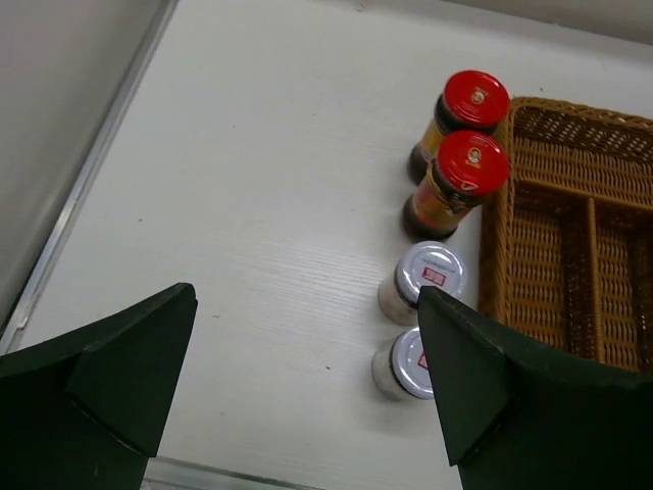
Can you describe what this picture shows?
A gripper's two dark fingers reach over a white surface with two red-lidded jars, two silver-lidded jars and a divided brown wicker basket.
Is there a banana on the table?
No, there isn't.
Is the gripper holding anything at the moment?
No, there is nothing between the gripper's open fingers.
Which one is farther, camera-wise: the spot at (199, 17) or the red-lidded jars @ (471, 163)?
The spot at (199, 17).
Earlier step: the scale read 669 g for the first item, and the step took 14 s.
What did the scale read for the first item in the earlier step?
The scale read 669 g.
